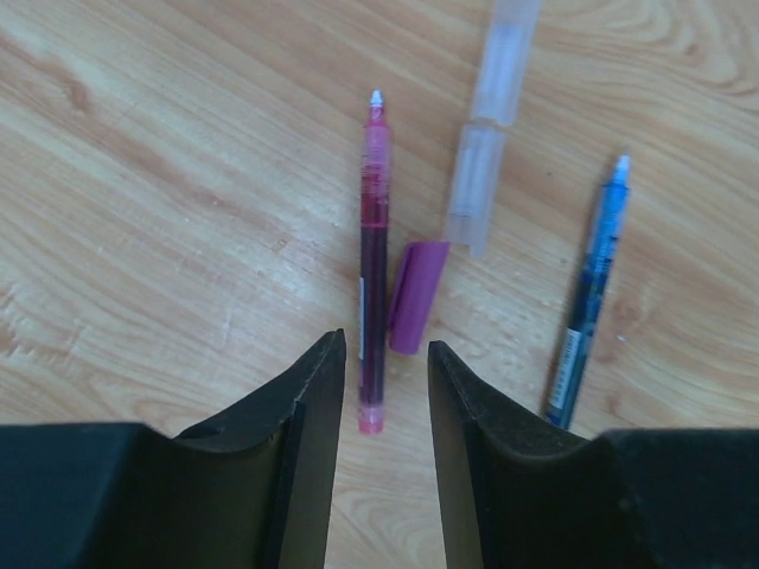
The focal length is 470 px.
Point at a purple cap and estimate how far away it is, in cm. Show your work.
Location: (422, 261)
Edges: (397, 351), (428, 242)
Size in pixels = √((428 - 397)² + (351 - 242)²) = 113 px
Real size ≈ 4.2 cm
Depth = focal length × real size / size in pixels = 470 × 4.2 / 113 = 17.5 cm
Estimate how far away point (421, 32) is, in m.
0.156
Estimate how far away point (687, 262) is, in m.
0.170
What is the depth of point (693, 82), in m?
0.160
